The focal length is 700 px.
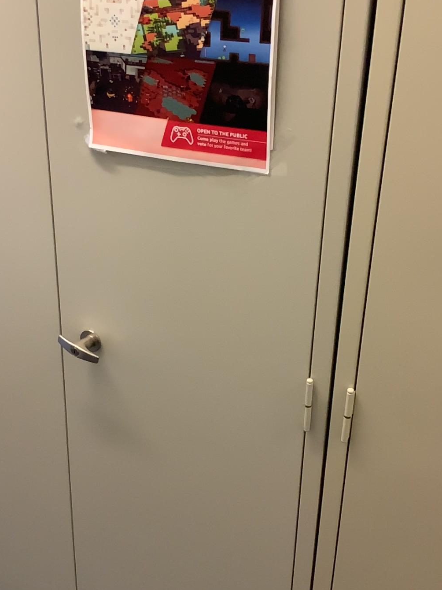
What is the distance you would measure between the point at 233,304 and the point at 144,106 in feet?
1.06

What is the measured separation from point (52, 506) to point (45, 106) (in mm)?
813

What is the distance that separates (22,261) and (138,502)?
50 cm

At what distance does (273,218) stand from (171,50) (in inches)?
10.7

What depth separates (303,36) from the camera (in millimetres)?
878

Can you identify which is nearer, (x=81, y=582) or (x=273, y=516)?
(x=273, y=516)

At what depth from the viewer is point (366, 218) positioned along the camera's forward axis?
36.6 inches

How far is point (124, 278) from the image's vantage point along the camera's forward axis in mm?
1153

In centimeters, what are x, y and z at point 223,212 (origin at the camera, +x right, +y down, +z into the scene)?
(0, -12, 102)

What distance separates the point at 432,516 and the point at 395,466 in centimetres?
9

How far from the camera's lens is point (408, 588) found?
1.12m

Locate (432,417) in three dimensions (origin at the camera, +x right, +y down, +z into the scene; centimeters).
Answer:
(30, 17, 99)

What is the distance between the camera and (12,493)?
1.50 meters

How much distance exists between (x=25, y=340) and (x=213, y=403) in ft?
1.29

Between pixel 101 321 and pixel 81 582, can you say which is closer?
pixel 101 321

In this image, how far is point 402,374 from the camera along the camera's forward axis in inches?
38.9

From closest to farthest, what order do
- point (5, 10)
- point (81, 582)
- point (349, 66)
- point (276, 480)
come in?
1. point (349, 66)
2. point (5, 10)
3. point (276, 480)
4. point (81, 582)

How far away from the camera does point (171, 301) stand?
1126mm

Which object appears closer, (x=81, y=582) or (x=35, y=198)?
(x=35, y=198)

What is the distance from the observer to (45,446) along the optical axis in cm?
140

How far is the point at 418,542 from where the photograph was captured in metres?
1.08

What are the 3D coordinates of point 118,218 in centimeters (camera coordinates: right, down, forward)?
(-16, -12, 111)

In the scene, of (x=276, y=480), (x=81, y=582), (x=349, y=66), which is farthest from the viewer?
(x=81, y=582)
